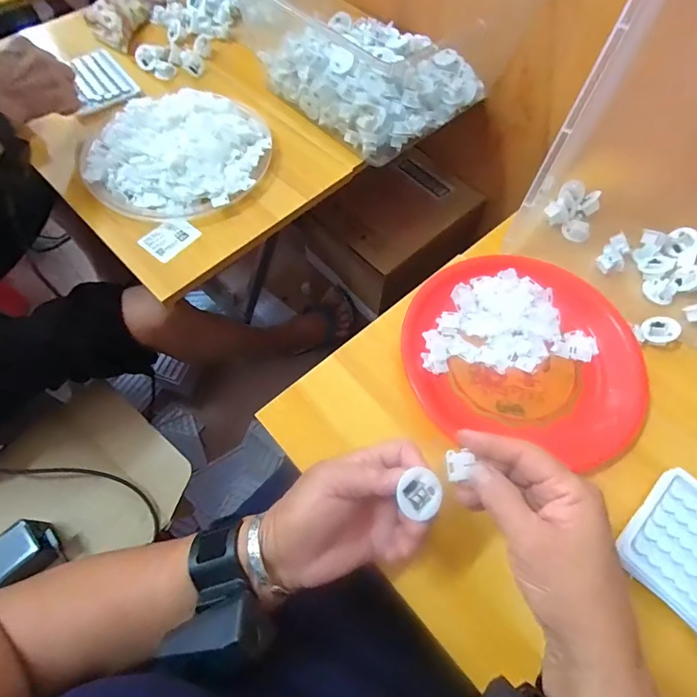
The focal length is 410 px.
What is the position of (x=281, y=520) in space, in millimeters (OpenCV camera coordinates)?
(-44, 114, 274)

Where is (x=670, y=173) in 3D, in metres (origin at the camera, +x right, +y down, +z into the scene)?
(0.389, -0.211, 0.500)

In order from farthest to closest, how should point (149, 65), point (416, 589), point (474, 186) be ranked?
point (474, 186) → point (149, 65) → point (416, 589)

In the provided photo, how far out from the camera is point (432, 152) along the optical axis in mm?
803

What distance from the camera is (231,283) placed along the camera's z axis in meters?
1.03

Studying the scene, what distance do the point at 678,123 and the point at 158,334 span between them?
0.69 meters

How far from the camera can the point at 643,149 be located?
1.651 ft

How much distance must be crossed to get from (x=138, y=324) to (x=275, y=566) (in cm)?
39.2

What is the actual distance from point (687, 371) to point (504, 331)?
186mm

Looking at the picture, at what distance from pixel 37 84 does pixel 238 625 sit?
0.63m

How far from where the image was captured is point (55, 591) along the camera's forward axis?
281 millimetres

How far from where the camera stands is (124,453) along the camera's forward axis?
610 mm

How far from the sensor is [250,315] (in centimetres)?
93.5

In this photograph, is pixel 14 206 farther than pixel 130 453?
No

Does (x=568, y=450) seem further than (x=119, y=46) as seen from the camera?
No

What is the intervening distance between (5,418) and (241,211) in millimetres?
436

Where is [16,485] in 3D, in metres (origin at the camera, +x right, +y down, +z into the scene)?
(-0.446, 0.184, 0.557)

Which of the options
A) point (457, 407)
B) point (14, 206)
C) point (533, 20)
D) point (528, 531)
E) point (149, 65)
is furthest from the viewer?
point (149, 65)

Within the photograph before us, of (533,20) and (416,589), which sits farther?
(533,20)

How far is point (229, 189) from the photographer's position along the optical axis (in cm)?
51.0

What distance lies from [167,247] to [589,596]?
1.678 feet

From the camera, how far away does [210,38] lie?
66.9cm

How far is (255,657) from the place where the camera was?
231 mm
